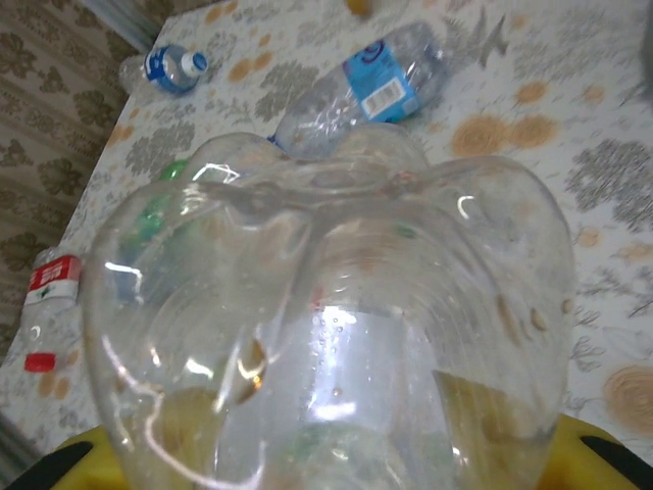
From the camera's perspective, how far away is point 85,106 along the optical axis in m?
0.72

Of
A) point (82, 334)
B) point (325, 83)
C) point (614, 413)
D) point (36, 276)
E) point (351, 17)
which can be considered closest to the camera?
point (614, 413)

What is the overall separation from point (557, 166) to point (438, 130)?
0.11 meters

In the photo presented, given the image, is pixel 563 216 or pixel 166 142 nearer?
pixel 563 216

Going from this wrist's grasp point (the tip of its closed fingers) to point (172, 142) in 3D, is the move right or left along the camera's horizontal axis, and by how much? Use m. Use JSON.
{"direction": "left", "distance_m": 0.230}

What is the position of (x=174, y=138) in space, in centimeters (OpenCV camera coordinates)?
(-22.6, -15.5, 57.9)

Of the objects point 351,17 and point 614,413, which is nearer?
point 614,413

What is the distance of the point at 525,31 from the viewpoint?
351mm

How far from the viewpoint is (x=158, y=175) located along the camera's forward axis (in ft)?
1.86

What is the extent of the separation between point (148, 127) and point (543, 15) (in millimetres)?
556

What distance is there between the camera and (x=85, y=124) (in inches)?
28.29

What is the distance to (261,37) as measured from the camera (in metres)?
0.56

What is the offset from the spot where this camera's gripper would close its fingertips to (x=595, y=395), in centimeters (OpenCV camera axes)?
(16.0, 5.6, 14.6)

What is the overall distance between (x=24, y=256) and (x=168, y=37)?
1.492 feet

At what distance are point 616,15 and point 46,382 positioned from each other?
0.74 meters

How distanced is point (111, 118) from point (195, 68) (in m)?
0.30

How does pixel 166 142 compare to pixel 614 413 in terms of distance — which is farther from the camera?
pixel 166 142

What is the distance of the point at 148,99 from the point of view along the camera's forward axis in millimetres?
664

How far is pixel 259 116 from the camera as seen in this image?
1.629 feet

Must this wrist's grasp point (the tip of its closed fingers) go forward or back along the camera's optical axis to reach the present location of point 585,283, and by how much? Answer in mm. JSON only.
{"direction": "forward", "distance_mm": 169}

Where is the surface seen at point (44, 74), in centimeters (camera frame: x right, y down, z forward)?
(-47.7, -28.6, 65.9)

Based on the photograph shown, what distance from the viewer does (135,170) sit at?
23.80 inches

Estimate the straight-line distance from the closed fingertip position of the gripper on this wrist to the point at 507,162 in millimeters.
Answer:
278

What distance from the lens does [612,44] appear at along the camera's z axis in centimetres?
30.9

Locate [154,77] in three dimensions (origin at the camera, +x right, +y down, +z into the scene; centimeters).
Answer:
(-25.3, -24.2, 57.1)

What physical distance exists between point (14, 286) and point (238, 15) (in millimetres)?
571

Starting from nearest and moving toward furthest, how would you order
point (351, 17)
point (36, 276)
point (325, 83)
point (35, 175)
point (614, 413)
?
1. point (614, 413)
2. point (325, 83)
3. point (351, 17)
4. point (36, 276)
5. point (35, 175)
